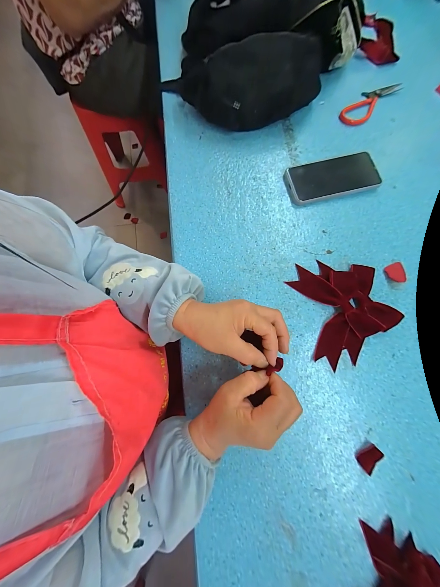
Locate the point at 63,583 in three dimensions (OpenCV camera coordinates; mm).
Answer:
(-138, 255, 186)

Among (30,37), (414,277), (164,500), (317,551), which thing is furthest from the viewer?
(30,37)

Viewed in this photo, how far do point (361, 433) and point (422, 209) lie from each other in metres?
0.392

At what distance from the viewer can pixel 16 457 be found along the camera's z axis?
14.8 cm

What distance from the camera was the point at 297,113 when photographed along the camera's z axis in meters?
0.431

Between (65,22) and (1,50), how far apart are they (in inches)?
58.66

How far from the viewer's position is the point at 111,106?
0.676 m

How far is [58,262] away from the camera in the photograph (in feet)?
0.755

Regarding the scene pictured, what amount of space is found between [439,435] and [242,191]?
1.586 feet

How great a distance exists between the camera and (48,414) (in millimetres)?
165

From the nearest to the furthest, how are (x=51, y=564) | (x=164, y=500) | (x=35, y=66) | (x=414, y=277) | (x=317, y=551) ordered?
(x=51, y=564), (x=164, y=500), (x=317, y=551), (x=414, y=277), (x=35, y=66)

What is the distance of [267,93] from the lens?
0.364 metres

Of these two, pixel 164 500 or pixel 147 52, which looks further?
pixel 147 52

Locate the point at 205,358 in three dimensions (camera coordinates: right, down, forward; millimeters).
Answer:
(-23, 99, 324)

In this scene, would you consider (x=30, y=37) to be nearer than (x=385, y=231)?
No

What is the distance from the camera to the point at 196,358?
323 mm

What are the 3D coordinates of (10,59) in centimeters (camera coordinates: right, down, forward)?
(-125.5, -139.9, 126.6)

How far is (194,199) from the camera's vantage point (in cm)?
38.5

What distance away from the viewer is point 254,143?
416 millimetres

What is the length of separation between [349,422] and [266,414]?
17.8 centimetres

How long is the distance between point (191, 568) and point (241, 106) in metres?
1.927

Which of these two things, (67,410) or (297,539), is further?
(297,539)

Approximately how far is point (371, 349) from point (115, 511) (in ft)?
1.287
